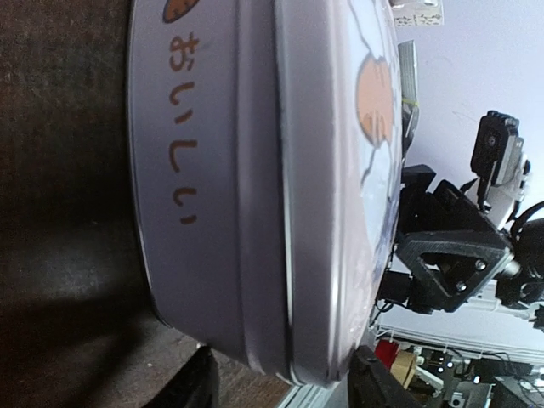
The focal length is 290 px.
Distance (the spot at pixel [154, 54], the spot at pixel [496, 316]) (cm) = 89
sensor-to-spot at pixel [511, 308] distance (cm) = 25
distance to the spot at pixel [505, 364] minus distance to the spot at pixel [433, 276] (cm) = 39
estimated 3D distance, the spot at pixel [299, 253] to the spot at pixel [368, 55] (cm) = 5
